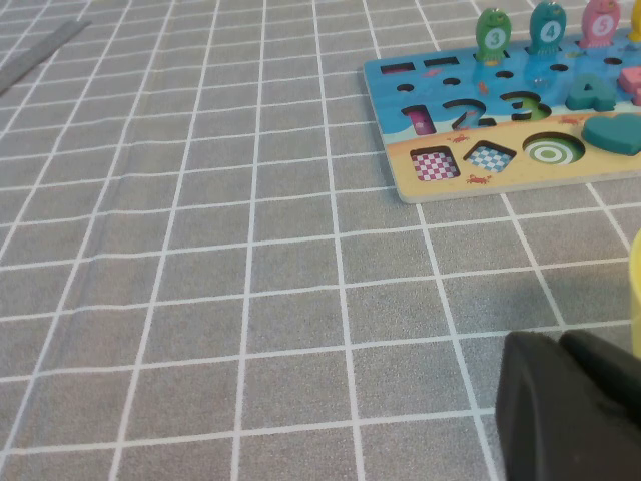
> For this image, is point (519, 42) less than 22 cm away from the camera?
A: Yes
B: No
B
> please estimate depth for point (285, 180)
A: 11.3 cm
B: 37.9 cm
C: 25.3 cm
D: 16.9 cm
B
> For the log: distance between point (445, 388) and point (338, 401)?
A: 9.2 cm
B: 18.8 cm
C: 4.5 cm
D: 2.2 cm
C
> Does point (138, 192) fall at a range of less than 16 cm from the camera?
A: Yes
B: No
B
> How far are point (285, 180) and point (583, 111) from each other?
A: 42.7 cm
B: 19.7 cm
B
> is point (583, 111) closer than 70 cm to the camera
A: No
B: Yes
B
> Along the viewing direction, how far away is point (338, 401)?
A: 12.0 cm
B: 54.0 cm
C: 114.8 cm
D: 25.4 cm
D
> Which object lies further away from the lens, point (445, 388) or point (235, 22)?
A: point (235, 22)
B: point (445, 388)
A
